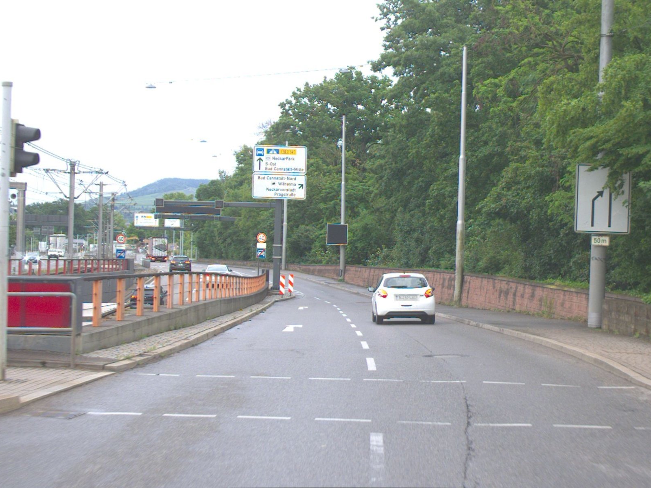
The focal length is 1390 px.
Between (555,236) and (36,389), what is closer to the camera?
(36,389)

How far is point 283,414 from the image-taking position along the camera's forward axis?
1378 centimetres

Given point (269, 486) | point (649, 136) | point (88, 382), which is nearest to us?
point (269, 486)

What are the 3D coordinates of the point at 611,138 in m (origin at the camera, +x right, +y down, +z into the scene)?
(6.38, -2.34, 31.10)

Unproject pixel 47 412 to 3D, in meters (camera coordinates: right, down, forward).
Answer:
(-2.65, 1.59, 13.30)

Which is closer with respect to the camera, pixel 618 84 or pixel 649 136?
pixel 649 136

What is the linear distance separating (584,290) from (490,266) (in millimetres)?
22493

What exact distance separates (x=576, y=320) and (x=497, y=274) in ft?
76.9

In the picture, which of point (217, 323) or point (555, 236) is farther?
point (555, 236)

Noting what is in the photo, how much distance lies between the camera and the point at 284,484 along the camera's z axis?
895 cm

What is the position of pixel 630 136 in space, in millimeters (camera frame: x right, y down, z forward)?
(6242, -2181, 28498)

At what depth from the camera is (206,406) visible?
47.5 feet

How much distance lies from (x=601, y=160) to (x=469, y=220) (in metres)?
42.8

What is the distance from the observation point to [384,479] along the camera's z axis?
919cm

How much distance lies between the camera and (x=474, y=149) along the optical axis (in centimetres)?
7502

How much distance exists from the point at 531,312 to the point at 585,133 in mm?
19173

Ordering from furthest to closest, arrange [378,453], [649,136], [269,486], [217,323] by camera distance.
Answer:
[217,323] > [649,136] > [378,453] > [269,486]

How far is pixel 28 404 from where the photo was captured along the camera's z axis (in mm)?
13766

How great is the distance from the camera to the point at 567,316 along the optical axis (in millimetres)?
42047

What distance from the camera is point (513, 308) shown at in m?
52.9

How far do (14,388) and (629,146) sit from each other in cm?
1721

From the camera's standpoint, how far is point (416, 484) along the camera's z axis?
29.7ft

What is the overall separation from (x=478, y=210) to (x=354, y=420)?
58896mm
